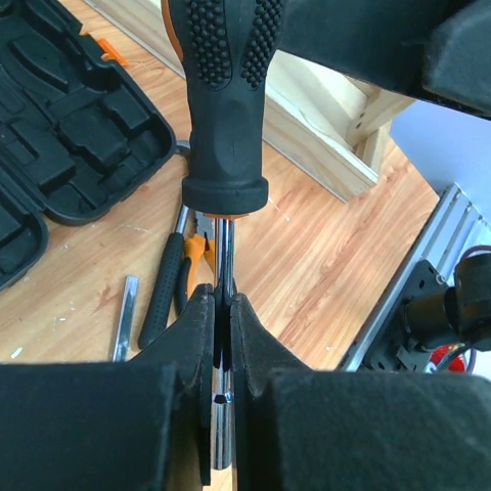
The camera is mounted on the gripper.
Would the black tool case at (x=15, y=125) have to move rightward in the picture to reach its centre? Yes.
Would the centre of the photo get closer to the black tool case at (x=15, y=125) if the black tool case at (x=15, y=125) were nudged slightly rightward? Yes.
